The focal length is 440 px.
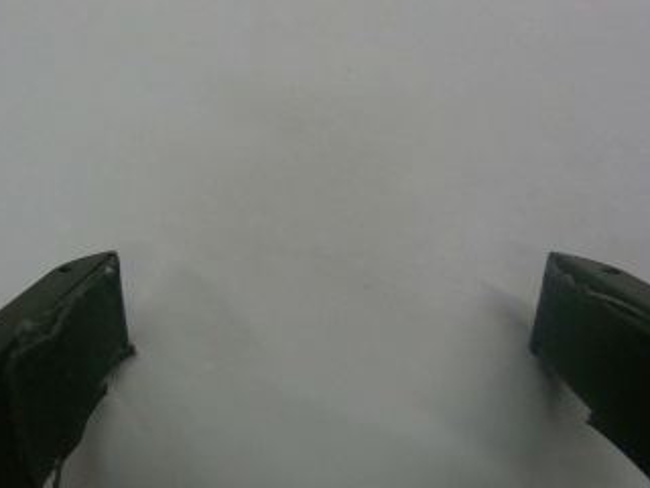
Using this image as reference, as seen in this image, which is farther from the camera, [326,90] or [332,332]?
[326,90]

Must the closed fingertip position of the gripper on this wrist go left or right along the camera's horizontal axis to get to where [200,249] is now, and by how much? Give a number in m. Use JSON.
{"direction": "left", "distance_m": 0.030}

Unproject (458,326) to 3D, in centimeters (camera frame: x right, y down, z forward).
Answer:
(3.0, 1.9, 10.3)

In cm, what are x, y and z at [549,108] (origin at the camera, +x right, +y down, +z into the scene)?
(6.6, -4.0, 13.6)

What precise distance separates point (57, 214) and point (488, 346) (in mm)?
109

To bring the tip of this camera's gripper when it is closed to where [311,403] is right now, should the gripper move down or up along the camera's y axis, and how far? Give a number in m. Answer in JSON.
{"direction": "down", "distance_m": 0.027}

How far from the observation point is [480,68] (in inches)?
5.63

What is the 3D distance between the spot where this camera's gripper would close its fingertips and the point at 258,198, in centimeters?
2.5

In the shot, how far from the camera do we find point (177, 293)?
101 mm

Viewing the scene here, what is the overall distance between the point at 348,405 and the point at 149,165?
0.262ft

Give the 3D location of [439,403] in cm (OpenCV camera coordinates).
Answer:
(2.4, 3.3, 9.4)

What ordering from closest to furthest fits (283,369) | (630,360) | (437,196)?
(630,360), (283,369), (437,196)

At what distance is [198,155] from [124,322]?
52 millimetres

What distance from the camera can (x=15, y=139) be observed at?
0.386ft

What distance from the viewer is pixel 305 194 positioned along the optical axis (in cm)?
11.6

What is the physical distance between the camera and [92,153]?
0.118 m

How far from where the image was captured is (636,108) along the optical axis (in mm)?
138

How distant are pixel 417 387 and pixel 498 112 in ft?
0.279

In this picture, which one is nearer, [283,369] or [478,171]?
[283,369]

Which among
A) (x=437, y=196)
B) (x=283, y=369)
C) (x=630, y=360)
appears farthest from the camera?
(x=437, y=196)

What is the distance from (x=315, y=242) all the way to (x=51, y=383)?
0.066 m

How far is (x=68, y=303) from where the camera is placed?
0.208ft

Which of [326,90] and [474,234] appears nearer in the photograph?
[474,234]

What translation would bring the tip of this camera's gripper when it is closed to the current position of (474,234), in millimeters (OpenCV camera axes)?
(37, -9, 1)

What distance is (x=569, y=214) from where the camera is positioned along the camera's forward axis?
119 millimetres

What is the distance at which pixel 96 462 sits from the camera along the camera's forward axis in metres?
0.082

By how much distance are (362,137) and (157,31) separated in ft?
0.261
